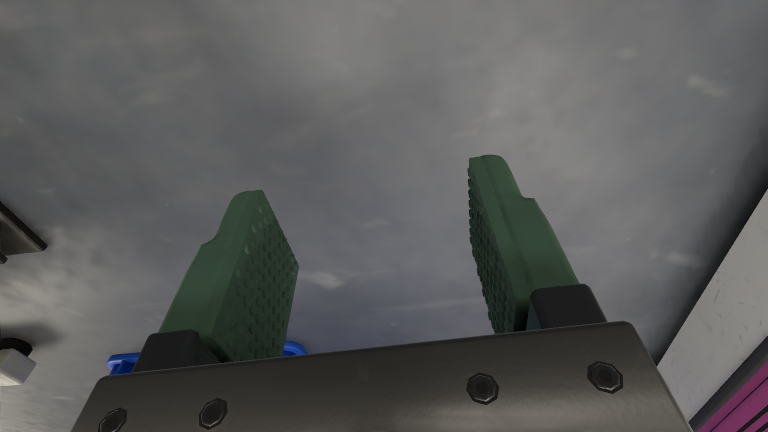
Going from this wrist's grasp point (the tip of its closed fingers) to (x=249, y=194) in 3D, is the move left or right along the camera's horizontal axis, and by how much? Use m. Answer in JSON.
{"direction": "left", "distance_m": 0.038}

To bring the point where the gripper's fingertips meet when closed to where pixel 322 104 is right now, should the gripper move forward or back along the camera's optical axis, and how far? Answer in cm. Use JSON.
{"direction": "forward", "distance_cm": 25.3}

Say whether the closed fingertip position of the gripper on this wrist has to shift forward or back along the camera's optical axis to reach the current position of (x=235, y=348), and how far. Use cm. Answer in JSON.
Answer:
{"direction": "back", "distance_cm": 4.0}

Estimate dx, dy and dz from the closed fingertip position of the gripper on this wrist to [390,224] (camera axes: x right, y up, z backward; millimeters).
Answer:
(12, -10, -362)

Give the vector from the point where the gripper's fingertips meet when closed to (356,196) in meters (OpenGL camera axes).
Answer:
(-0.029, 0.024, -0.332)

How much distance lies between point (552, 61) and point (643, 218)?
257 millimetres

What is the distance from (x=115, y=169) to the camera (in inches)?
17.30

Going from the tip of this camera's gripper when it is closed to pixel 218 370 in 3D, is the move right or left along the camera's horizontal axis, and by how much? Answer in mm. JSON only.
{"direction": "left", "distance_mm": 26}

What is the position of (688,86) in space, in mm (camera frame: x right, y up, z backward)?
(290, 123, -369)

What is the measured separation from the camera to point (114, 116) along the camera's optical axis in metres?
0.40

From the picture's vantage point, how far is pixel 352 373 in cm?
6.4

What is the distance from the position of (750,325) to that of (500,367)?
555mm

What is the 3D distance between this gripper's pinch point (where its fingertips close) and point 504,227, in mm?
51

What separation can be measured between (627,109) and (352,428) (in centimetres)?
43.3

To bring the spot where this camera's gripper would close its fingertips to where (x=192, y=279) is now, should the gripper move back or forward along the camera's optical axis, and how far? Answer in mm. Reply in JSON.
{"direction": "back", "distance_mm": 36}

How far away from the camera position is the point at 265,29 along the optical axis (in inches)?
13.31

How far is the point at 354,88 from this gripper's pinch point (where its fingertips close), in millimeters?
273

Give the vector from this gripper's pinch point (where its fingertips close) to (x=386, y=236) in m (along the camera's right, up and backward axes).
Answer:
(0.007, -0.026, -0.377)

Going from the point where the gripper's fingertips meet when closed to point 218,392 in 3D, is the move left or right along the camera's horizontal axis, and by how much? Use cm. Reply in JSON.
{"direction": "left", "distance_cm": 2.5}

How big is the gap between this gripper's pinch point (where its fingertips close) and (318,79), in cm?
27.6
